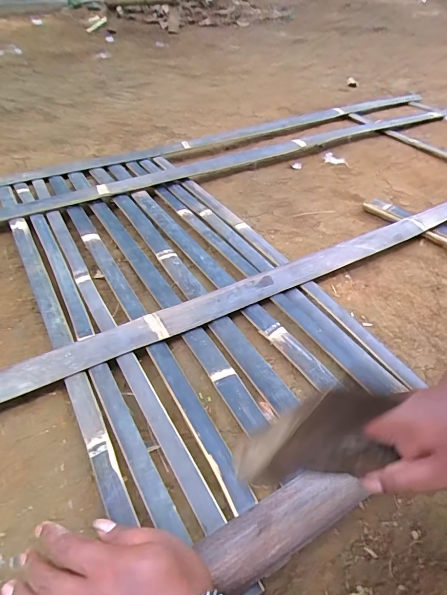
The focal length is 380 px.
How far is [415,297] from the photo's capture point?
639 millimetres

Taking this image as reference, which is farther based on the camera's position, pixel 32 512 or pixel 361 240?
pixel 361 240

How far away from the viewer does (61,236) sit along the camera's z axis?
685 mm

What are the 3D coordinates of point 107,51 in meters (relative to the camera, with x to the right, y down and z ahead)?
(-0.507, -1.081, 1.670)

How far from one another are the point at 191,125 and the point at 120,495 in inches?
41.97

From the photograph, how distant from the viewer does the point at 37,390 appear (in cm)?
45.8

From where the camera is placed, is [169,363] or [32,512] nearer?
[32,512]

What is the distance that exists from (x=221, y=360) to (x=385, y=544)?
0.858 ft

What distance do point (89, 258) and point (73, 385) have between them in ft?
0.92

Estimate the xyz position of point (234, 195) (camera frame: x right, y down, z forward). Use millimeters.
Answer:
(25, -231, 860)

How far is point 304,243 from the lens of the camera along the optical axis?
0.73 metres

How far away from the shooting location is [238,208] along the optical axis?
32.09 inches

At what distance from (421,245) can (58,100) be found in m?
1.17

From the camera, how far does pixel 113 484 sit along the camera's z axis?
0.39m

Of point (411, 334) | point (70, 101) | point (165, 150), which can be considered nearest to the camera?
point (411, 334)

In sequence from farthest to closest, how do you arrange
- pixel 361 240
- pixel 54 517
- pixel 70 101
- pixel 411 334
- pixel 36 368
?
pixel 70 101, pixel 361 240, pixel 411 334, pixel 36 368, pixel 54 517

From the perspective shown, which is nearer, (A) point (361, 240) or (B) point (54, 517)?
(B) point (54, 517)

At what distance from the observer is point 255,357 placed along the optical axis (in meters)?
0.51

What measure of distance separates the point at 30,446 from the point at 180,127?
3.241ft

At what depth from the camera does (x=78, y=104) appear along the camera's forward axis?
1220 millimetres

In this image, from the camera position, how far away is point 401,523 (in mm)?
383

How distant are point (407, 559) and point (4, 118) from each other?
1341mm

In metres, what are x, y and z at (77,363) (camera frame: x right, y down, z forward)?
(-0.182, 0.083, 0.475)
